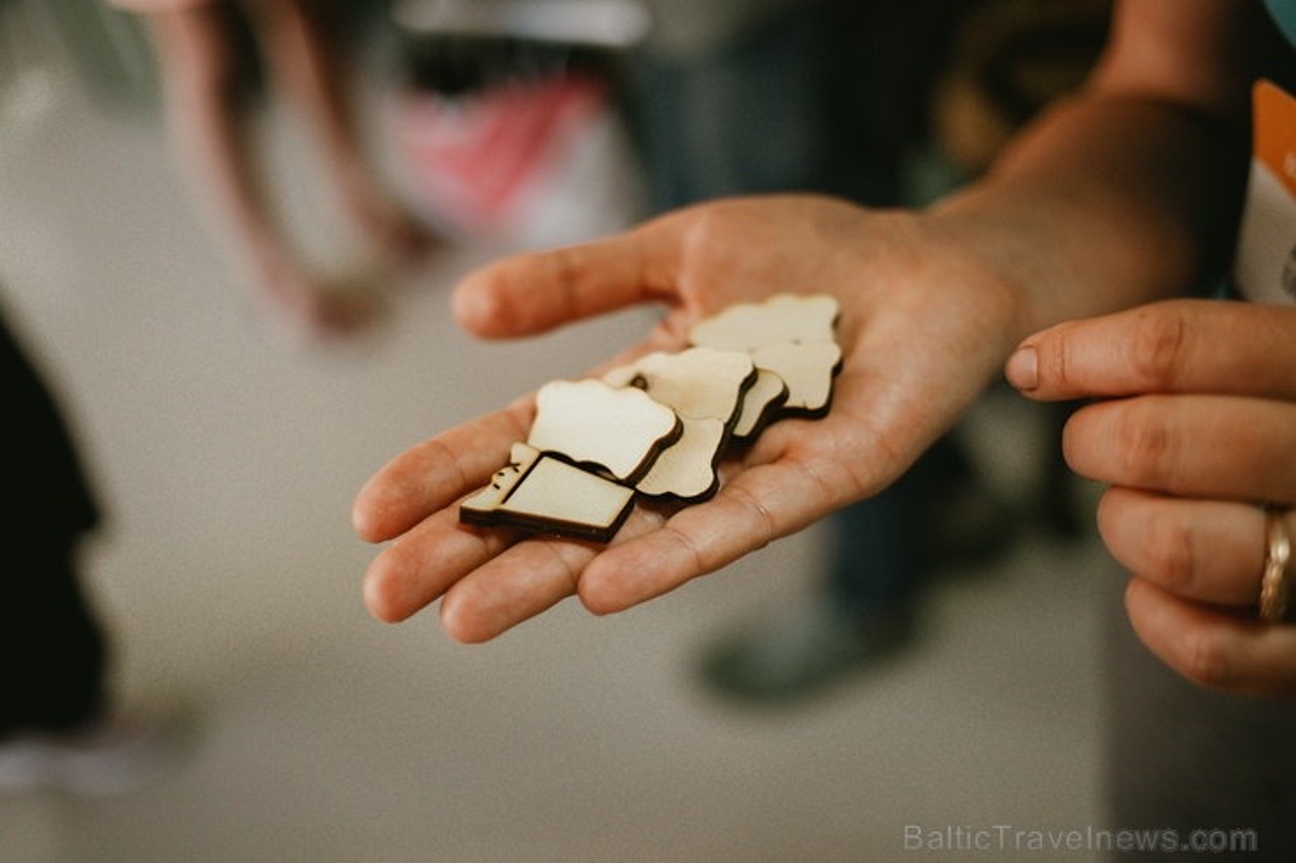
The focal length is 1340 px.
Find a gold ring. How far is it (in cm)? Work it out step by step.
Position in the image: (1275, 568)
Opposite edges: (1274, 622), (1277, 506)
Span in the image = √((1277 − 1274)² + (622 − 506)²) = 116 px
Physical span ≈ 2.0 cm
Depth = focal length × physical span / span in the image = 1340 × 2.0 / 116 = 23.1 cm
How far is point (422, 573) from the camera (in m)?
0.269
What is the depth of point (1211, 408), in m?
0.237
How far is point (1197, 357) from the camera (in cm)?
24.1
